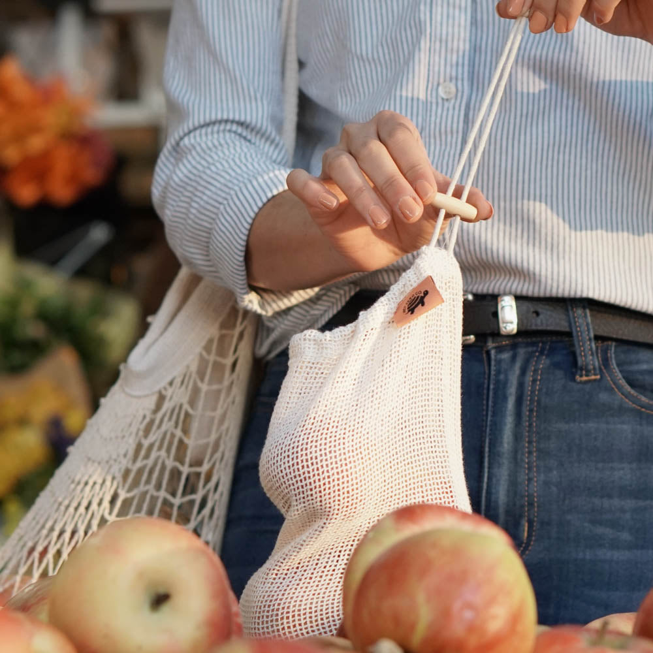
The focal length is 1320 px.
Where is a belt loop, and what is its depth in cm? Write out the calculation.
Position in the image: (583, 341)
Edges: (576, 299), (589, 380)
Apparent span = sqrt((589 - 576)^2 + (380 - 299)^2) = 82 px
Physical span ≈ 5.8 cm
Depth = focal length * physical span / apparent span = 1320 * 5.8 / 82 = 93.4 cm
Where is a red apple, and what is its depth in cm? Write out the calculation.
Position in the image: (401, 531)
Edges: (345, 574), (479, 515)
Apparent span = sqrt((479 - 345)^2 + (574 - 515)^2) = 146 px
Physical span ≈ 6.8 cm
Depth = focal length * physical span / apparent span = 1320 * 6.8 / 146 = 61.5 cm
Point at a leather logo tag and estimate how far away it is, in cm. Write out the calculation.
Position in the image: (418, 302)
Edges: (394, 322), (435, 286)
Apparent span = sqrt((435 - 394)^2 + (322 - 286)^2) = 55 px
Physical span ≈ 3.3 cm
Depth = focal length * physical span / apparent span = 1320 * 3.3 / 55 = 79.2 cm
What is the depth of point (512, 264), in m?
0.94
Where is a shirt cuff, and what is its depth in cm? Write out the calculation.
Position in the image: (238, 239)
Edges: (244, 178), (257, 313)
Apparent span = sqrt((257 - 244)^2 + (313 - 178)^2) = 136 px
Physical span ≈ 10.0 cm
Depth = focal length * physical span / apparent span = 1320 * 10.0 / 136 = 97.1 cm
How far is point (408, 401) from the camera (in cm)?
80.0
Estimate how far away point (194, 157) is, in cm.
102.5
